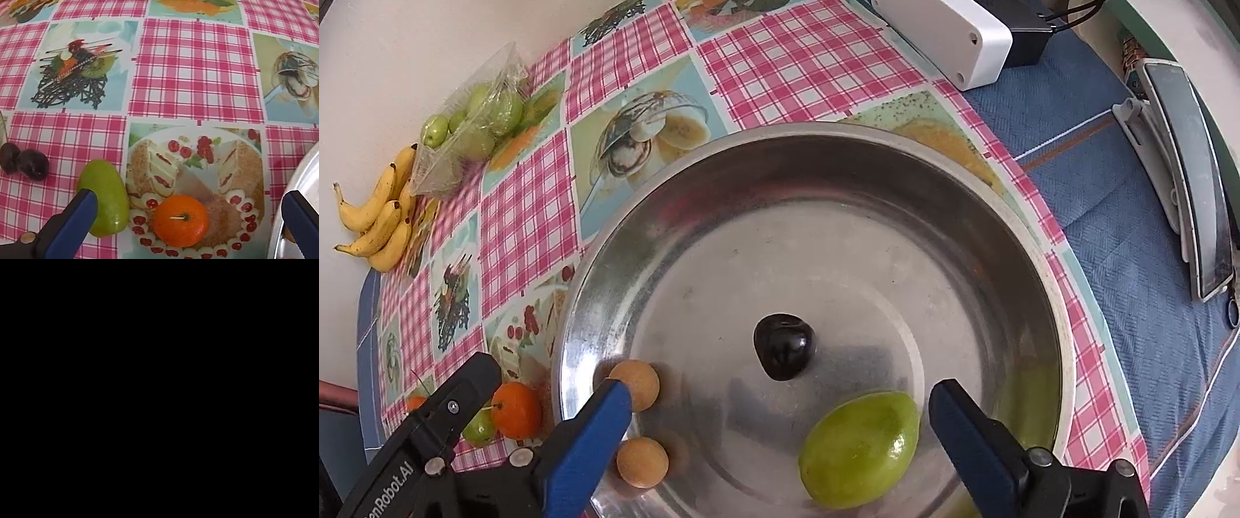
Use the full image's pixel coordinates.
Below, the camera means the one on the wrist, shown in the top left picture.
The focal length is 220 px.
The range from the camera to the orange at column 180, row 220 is 13.1 cm.
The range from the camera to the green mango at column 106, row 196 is 13.4 cm.
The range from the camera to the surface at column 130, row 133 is 18.3 cm.
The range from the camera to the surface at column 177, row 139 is 18.1 cm.
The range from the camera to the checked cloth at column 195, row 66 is 20.9 cm.
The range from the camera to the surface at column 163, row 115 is 18.9 cm.
